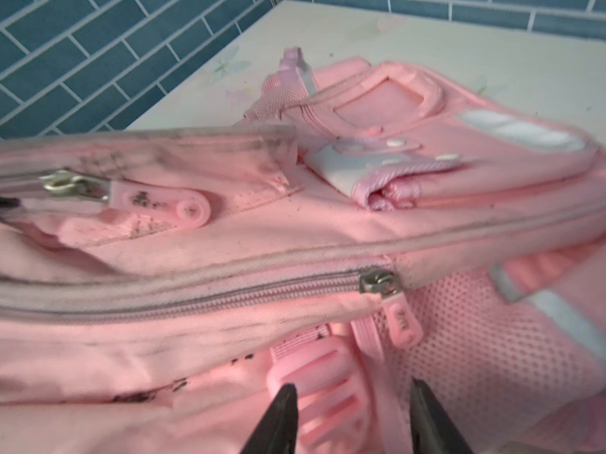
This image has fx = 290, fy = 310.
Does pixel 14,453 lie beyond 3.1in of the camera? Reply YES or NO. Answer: YES.
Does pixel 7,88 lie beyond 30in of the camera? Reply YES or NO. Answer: NO.
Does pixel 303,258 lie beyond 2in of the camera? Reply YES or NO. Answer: YES.
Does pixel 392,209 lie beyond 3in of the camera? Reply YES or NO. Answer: YES.
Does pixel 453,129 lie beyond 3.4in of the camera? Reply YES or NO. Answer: YES.
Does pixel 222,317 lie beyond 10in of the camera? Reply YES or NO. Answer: NO.
